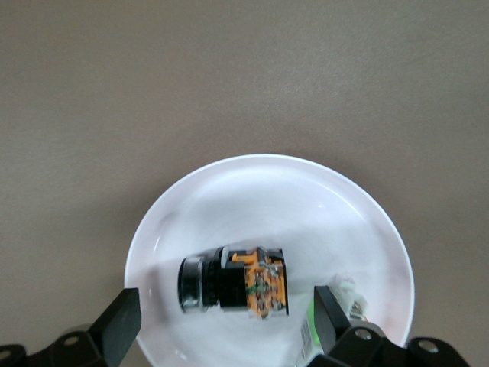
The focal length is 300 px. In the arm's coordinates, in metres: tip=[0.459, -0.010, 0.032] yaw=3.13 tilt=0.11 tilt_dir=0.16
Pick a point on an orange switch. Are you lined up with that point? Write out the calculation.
Orange switch: at (234, 280)
Going straight down, the gripper lands at: (232, 275)
Error right in the picture ≈ 0.001 m
Error up in the picture ≈ -0.003 m
Picture right, in the arm's axes = (cos(yaw), sin(yaw)) = (cos(3.13), sin(3.13)) = (-1.000, 0.012)
Picture up, in the arm's axes = (-sin(yaw), cos(yaw)) = (-0.012, -1.000)
Move = error right × picture right + error up × picture up = 0.001 × (-1.000, 0.012) + (-0.003) × (-0.012, -1.000) = (-0.001, 0.003) m
Goal = tip + move = (0.459, -0.010) + (-0.001, 0.003) = (0.458, -0.007) m
Distance to move = √((-0.001)² + 0.003²) = 0.003 m
Lined up (within 0.02 m)? 0.003 < 0.02, so yes
